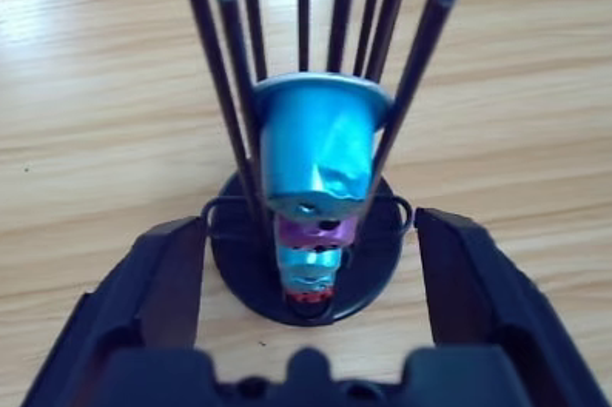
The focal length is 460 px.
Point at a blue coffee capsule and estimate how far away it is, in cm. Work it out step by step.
Location: (319, 119)
Edges: (322, 74), (322, 218)
Size in the image = 218 − 74 = 144 px
Actual size ≈ 3.0 cm
Distance from the camera = focal length × actual size / size in the image = 460 × 3.0 / 144 = 9.6 cm
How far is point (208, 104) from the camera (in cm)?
29.1
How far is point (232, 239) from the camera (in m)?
0.26
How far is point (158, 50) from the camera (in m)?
0.30
